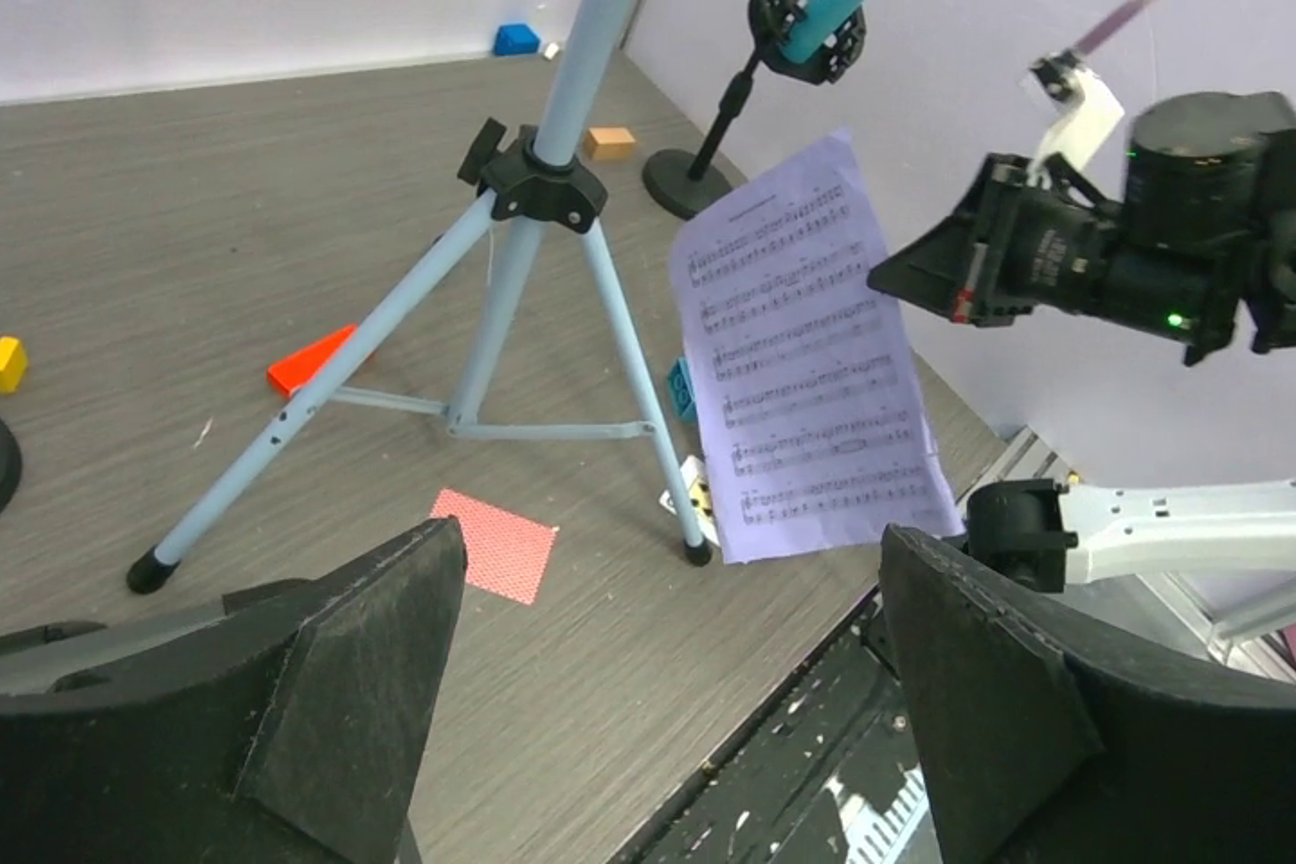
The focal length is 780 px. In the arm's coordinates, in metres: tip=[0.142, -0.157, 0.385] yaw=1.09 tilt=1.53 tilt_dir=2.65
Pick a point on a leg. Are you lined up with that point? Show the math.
Leg: at (150, 575)
Going straight down, the gripper lands at: (408, 853)
Error right in the picture ~ -0.171 m
Error up in the picture ~ 0.125 m
Picture right, in the arm's axes = (cos(yaw), sin(yaw)) = (cos(1.09), sin(1.09)) = (0.462, 0.887)
Picture up, in the arm's axes = (-sin(yaw), cos(yaw)) = (-0.887, 0.462)
Move = error right * picture right + error up * picture up = -0.171 * (0.462, 0.887) + 0.125 * (-0.887, 0.462) = (-0.190, -0.094) m
Goal = tip + move = (0.142, -0.157) + (-0.190, -0.094) = (-0.048, -0.251) m
Distance to move = sqrt((-0.190)**2 + (-0.094)**2) = 0.212 m
Lined up (within 0.02 m)? 0.212 >= 0.02, so no
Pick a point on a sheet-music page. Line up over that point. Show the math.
Sheet-music page: at (801, 364)
Going straight down, the gripper lands at: (408, 853)
Error right in the picture ~ 0.202 m
Error up in the picture ~ 0.321 m
Picture right, in the arm's axes = (cos(yaw), sin(yaw)) = (cos(1.09), sin(1.09)) = (0.462, 0.887)
Picture up, in the arm's axes = (-sin(yaw), cos(yaw)) = (-0.887, 0.462)
Move = error right * picture right + error up * picture up = 0.202 * (0.462, 0.887) + 0.321 * (-0.887, 0.462) = (-0.191, 0.327) m
Goal = tip + move = (0.142, -0.157) + (-0.191, 0.327) = (-0.049, 0.170) m
Distance to move = sqrt((-0.191)**2 + 0.327**2) = 0.379 m
Lined up to begin with (within 0.02 m)? 0.379 >= 0.02, so no
